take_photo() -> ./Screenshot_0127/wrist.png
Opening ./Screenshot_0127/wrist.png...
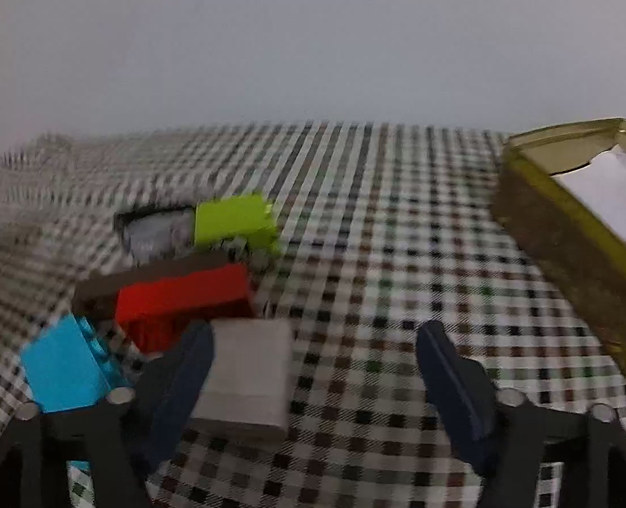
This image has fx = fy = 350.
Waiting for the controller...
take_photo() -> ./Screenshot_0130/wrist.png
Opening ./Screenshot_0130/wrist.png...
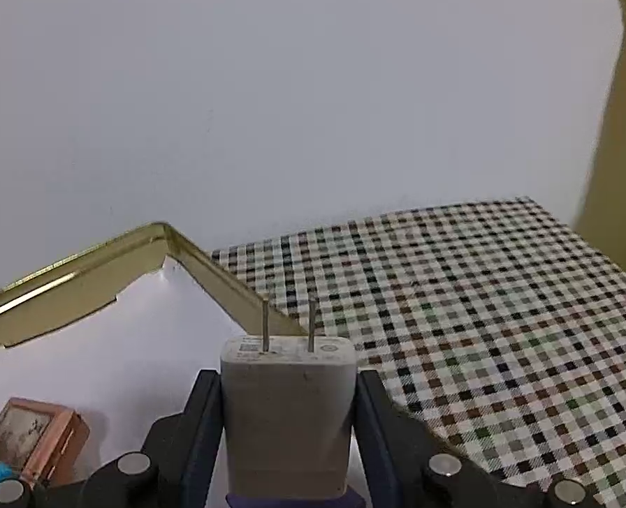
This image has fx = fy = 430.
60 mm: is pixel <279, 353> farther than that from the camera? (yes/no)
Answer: Yes.
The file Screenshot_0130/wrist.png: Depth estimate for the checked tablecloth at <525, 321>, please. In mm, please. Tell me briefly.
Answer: Somewhere near 237 mm.
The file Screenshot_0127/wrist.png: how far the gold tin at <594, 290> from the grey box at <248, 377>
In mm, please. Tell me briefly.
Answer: Just about 166 mm.
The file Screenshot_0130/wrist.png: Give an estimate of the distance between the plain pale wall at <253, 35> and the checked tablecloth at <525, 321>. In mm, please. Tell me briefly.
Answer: Around 259 mm.
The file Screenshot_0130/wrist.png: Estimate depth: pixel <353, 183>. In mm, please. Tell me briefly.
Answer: 344 mm from the camera.
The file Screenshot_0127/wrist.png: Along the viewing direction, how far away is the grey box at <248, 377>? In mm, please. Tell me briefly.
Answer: 124 mm, roughly.
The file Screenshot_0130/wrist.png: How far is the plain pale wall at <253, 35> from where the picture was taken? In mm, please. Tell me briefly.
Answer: Close to 270 mm.
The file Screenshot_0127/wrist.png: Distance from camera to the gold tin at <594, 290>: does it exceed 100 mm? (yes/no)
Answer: Yes.
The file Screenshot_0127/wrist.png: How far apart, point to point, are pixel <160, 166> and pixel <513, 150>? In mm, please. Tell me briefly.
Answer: About 276 mm.
